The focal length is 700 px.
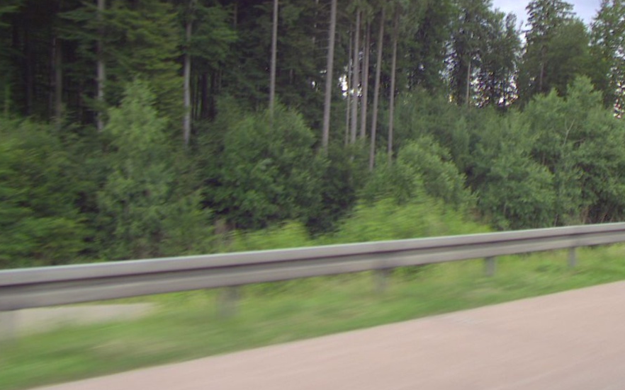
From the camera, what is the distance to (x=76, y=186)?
35233mm

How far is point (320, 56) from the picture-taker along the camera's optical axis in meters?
62.0

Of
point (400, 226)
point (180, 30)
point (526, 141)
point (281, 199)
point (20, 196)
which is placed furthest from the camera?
point (526, 141)

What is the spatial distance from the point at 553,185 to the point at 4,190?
4162 centimetres

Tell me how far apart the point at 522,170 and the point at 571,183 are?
738 centimetres

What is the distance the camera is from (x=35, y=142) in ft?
117

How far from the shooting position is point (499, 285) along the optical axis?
8.75 metres

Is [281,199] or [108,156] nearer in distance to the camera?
[108,156]

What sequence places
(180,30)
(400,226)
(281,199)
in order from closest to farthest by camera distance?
1. (400,226)
2. (281,199)
3. (180,30)

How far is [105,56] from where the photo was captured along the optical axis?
4350 cm

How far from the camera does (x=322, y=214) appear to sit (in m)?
50.0

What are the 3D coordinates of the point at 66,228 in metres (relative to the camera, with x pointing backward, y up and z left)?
(-34.40, -1.55, 11.71)

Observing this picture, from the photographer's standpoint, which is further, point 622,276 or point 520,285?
point 622,276

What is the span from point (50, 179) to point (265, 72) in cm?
2723

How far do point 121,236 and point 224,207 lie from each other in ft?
37.3

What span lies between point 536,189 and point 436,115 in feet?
75.9

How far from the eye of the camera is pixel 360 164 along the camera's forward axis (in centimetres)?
5044

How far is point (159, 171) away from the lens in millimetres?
37665

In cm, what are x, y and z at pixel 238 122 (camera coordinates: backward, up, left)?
(-4715, 470, 488)

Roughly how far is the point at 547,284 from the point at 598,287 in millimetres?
784

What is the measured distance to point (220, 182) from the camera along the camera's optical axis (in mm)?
46179

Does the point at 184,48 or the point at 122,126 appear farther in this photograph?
the point at 184,48

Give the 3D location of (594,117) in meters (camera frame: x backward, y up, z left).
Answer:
(-64.56, 7.08, -26.53)
